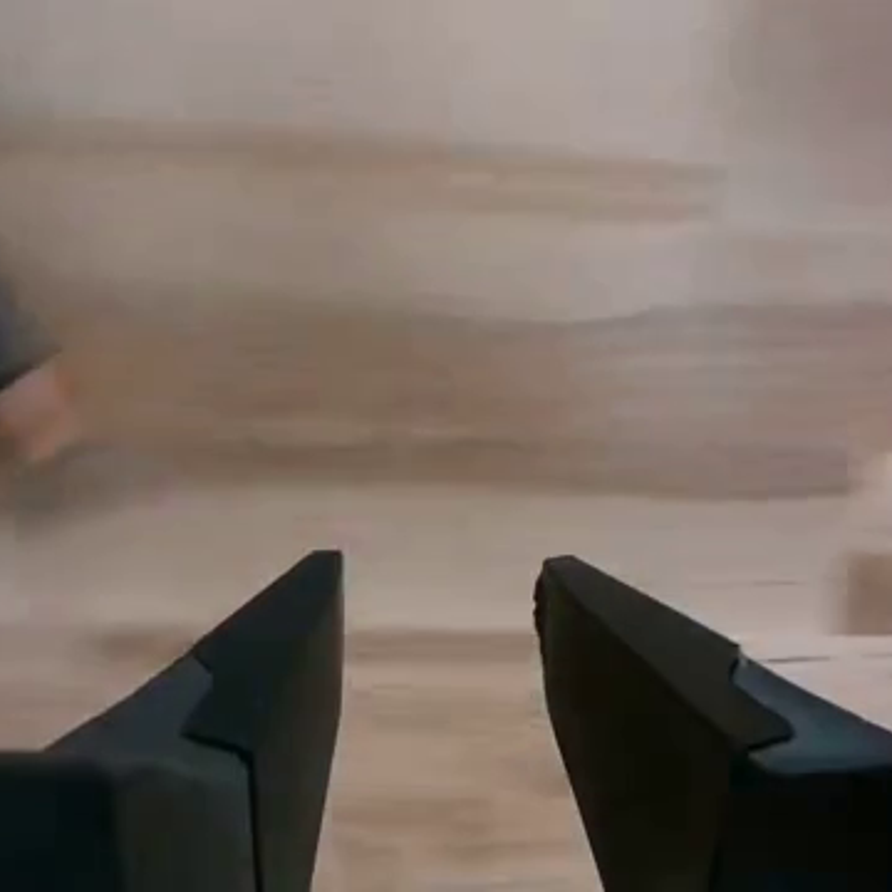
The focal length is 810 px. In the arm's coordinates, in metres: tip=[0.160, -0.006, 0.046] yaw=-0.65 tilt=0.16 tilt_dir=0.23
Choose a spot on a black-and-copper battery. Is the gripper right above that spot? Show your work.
Black-and-copper battery: pixel (1, 348)
Spot straight below the gripper: (396, 481)
Offset right in the image ~ -0.076 m
Offset up in the image ~ 0.029 m
Image right, in the arm's axes = (cos(yaw), sin(yaw)) = (cos(-0.65), sin(-0.65)) = (0.796, -0.605)
Image up, in the arm's axes = (-sin(yaw), cos(yaw)) = (0.605, 0.796)
Move = offset right * image right + offset up * image up = -0.076 * (0.796, -0.605) + 0.029 * (0.605, 0.796) = (-0.043, 0.069) m
Goal = tip + move = (0.160, -0.006) + (-0.043, 0.069) = (0.117, 0.063) m
Length of the move = sqrt((-0.043)**2 + 0.069**2) = 0.081 m
Lined up (within 0.02 m)? 0.081 >= 0.02, so no
